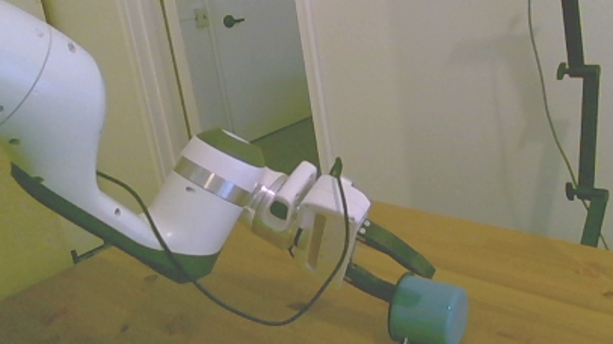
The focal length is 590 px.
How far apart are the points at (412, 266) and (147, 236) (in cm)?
29.9
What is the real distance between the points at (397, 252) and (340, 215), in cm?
8.4
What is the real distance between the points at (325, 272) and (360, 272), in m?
0.048
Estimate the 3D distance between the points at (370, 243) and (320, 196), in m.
0.084
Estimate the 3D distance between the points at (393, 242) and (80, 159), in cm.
35.6
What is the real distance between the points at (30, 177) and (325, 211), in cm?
30.9
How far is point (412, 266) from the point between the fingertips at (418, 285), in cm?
5.3
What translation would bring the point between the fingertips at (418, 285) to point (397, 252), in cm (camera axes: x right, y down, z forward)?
-2.9, -4.9, -3.5
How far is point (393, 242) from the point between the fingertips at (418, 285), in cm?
7.5
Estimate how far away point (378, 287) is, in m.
0.766
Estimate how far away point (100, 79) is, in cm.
54.1
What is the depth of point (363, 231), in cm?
69.6
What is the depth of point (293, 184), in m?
0.700
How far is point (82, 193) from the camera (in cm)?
56.0
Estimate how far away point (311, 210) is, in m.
0.705
